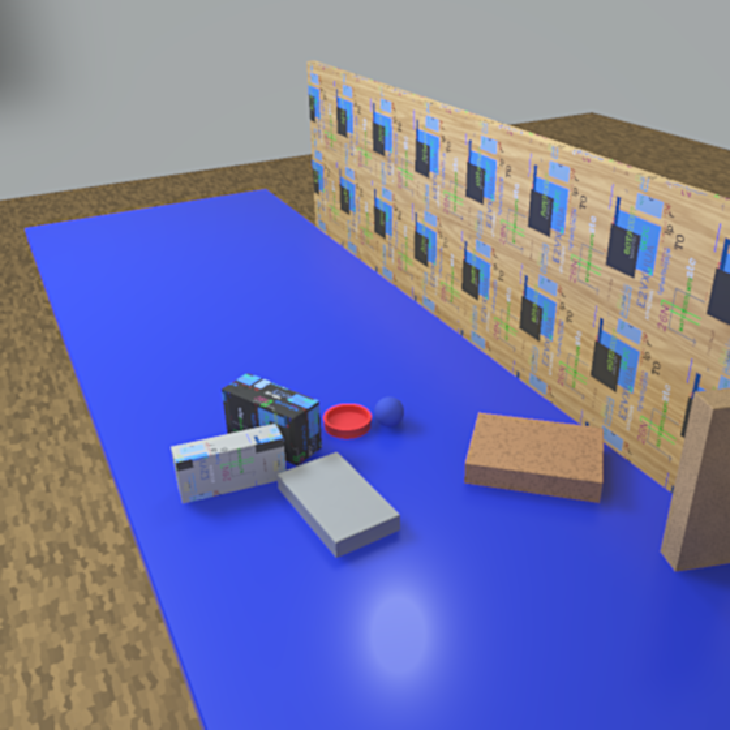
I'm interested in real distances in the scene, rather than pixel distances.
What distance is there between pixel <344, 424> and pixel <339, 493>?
0.171 meters.
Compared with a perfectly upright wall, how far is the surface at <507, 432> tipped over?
90°.
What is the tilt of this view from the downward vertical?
60°.
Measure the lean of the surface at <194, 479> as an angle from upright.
0°.
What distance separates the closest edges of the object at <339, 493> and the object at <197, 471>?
0.013 meters.
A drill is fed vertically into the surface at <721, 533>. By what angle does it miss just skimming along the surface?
0°.
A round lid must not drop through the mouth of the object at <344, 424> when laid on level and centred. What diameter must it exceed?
0.057 meters.
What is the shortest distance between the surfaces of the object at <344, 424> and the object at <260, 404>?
0.028 meters.
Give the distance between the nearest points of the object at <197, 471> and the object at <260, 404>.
0.007 meters.
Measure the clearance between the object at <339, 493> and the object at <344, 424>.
0.059 meters.
